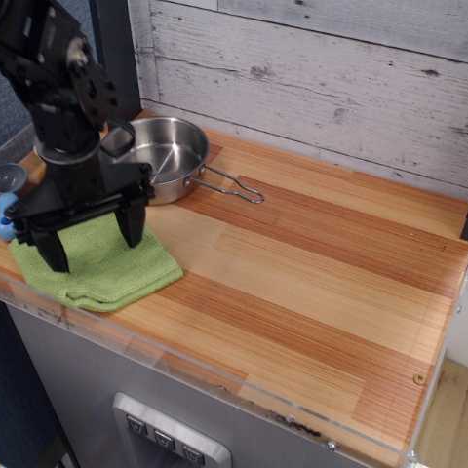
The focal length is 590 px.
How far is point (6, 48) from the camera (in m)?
0.27
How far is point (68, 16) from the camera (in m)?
0.30
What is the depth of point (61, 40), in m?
0.30
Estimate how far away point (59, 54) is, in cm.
29.7
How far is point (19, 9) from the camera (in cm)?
26.7
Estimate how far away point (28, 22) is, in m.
0.28
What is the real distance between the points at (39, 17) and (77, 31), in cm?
3.1
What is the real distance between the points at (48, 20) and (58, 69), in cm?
2.6
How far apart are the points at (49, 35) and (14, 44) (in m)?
0.02
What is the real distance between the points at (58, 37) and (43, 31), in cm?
1.3
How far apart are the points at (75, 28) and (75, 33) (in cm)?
0.3
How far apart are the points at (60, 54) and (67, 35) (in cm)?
1.1
